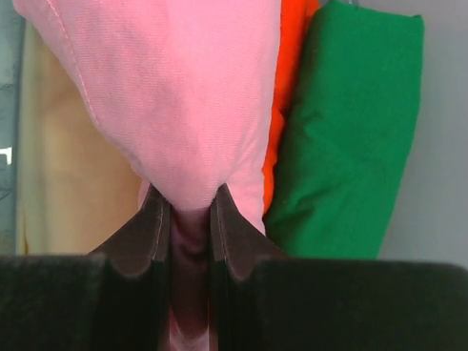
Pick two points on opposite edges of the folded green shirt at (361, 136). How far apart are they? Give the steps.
Physical size ~ 8.4 cm
Endpoints: (288, 120), (410, 148)
Size in pixels = sqrt((410 - 288)**2 + (148 - 120)**2) = 125 px
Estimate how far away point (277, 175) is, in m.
0.240
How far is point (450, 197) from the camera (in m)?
0.258
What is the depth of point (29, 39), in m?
0.160
